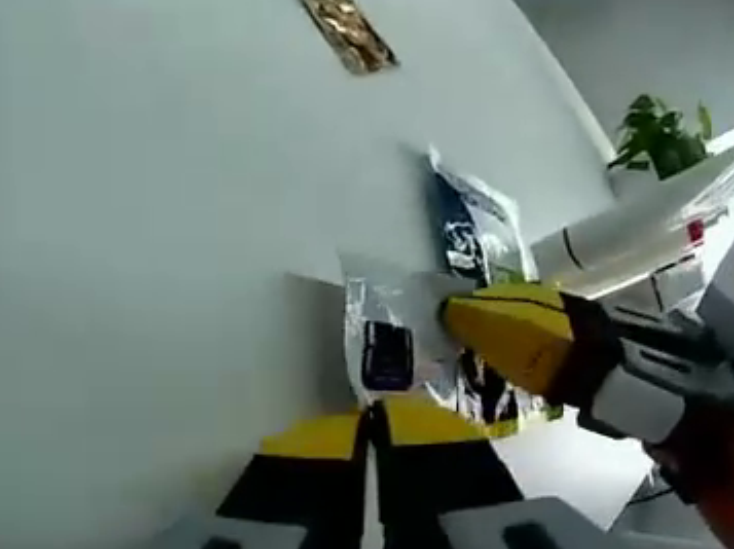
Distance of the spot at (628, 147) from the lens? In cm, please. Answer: It's roughly 89.9 cm from the lens.
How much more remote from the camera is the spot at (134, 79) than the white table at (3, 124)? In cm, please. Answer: Just about 3.6 cm.
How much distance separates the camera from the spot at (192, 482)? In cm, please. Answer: That's 9.7 cm.
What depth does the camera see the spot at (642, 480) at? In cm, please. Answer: 41.0 cm or so.
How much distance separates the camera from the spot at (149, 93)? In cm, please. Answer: Around 11.9 cm.
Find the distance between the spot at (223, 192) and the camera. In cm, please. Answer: Close to 13.2 cm.
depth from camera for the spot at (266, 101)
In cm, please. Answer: The spot at (266, 101) sits about 15.9 cm away.
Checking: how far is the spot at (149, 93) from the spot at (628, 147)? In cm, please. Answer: The distance is about 108.6 cm.
